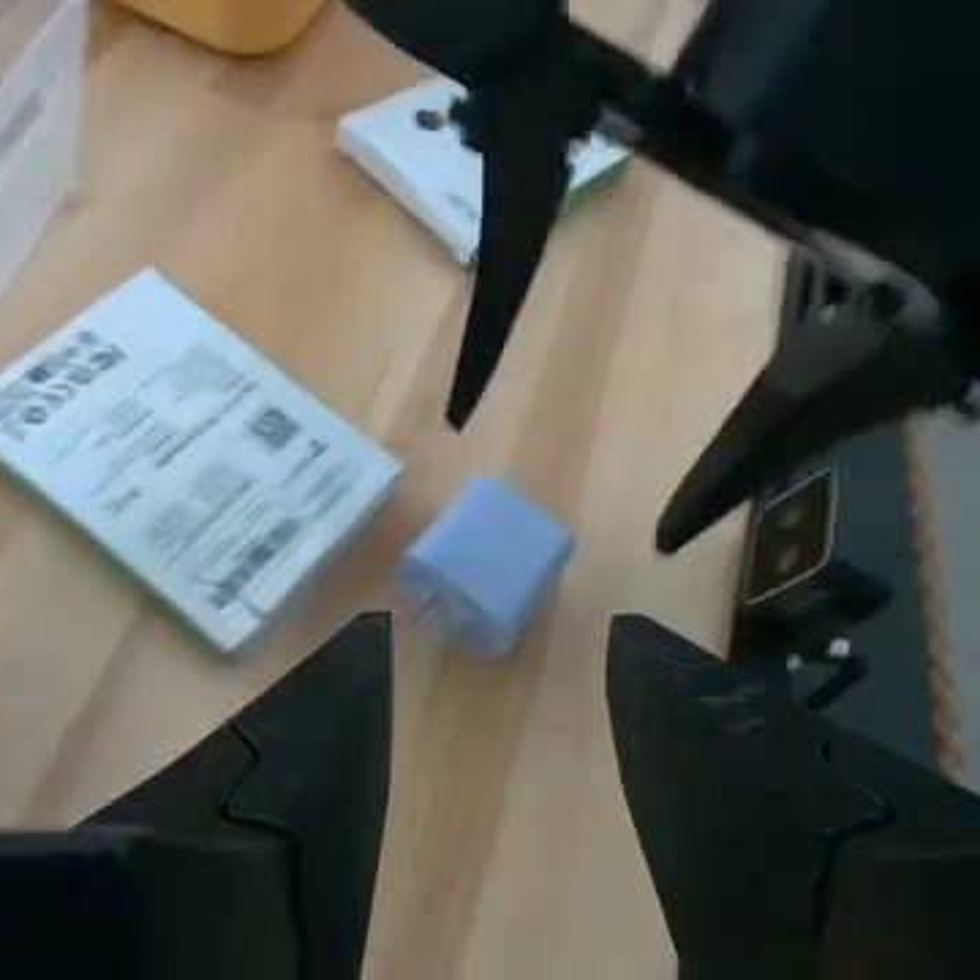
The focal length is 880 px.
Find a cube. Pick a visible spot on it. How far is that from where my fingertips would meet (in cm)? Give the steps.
Where the fingertips would meet: at (506, 653), depth ≈ 11.0 cm
Cube: at (491, 562), depth ≈ 27.2 cm
Forward = object depth − fingertip depth = 27.2 − 11.0 = 16.2 cm
Right of the fingertips ≈ 1.1 cm
Down from the fingertips ≈ 0.0 cm
Straight-line distance = √(forward² + right² + down²) = √(16.2² + 1.1² + 0.0²) = 16.2 cm
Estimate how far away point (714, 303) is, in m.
0.407
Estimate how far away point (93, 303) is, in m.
0.312
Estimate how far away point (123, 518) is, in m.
0.252
